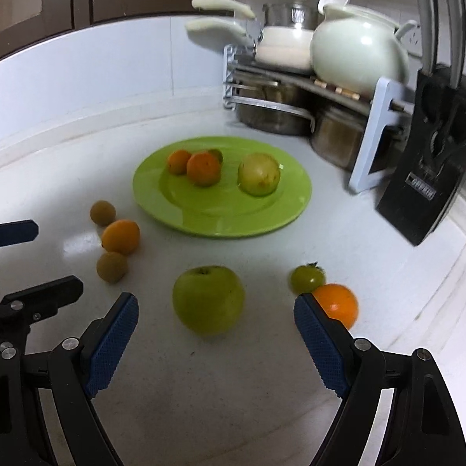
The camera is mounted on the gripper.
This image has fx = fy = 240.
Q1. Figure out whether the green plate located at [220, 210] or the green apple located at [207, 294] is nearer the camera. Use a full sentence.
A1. In this photo, of the green apple located at [207, 294] and the green plate located at [220, 210], the one closer to the camera is the green apple.

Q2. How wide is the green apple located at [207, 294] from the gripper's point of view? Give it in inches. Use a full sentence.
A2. The estimated width of the green apple located at [207, 294] is 1.8 inches.

